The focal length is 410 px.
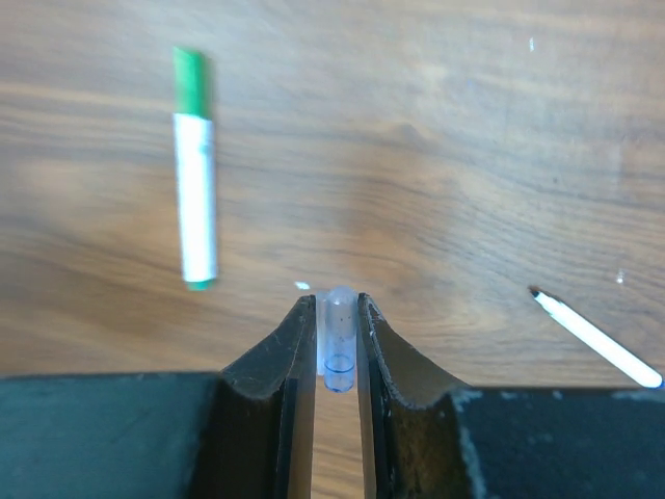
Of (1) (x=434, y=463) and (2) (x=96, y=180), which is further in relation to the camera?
(2) (x=96, y=180)

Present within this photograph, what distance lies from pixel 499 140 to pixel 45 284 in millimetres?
278

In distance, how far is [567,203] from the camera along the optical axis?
199 millimetres

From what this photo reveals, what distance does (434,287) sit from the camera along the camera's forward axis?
220mm

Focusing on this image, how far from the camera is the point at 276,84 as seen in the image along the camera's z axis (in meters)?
0.20

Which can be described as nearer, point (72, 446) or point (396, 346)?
point (72, 446)

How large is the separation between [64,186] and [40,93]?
0.05 m

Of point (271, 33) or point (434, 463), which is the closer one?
point (434, 463)

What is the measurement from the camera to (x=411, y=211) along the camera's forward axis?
0.21 m

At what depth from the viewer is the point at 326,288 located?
229mm

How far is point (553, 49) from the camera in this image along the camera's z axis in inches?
7.13

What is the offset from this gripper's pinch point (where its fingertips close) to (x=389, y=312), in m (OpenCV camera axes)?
(0.028, 0.013, 0.078)

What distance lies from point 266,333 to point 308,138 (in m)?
0.11

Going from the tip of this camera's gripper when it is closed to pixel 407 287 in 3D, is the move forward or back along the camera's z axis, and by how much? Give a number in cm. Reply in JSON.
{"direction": "forward", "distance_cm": 7.3}

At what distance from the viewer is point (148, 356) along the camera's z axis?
258 mm

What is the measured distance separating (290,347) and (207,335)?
0.560 feet

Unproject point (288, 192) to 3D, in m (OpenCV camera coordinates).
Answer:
(-0.028, -0.033, 0.216)

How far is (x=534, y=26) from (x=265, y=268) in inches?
6.93

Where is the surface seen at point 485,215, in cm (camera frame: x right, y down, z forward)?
(7.3, -2.0, 20.6)

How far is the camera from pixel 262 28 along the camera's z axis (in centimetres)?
19.4

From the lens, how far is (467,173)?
7.92 inches

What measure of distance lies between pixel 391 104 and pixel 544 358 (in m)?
0.16

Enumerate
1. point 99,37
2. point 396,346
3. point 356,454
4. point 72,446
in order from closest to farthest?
point 72,446, point 396,346, point 99,37, point 356,454

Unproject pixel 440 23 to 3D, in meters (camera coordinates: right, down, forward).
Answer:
(0.045, -0.106, 0.184)

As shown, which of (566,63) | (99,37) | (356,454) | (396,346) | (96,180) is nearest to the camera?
(396,346)

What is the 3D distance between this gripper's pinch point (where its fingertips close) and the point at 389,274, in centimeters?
7.8

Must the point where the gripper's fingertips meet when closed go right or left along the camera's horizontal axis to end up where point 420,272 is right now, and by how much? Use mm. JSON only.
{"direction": "right", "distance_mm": 44}
